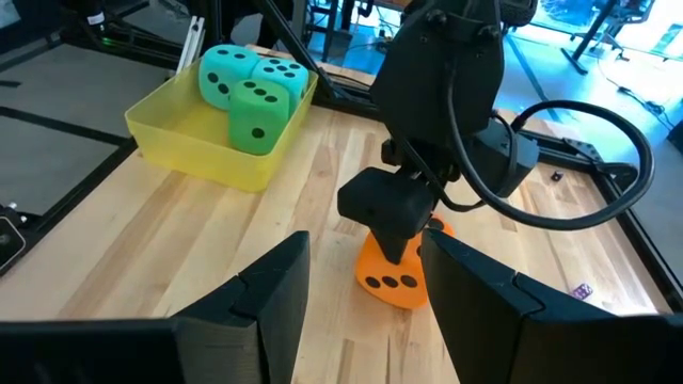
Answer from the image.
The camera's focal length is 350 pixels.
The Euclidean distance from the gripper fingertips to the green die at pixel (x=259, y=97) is 0.392 metres.
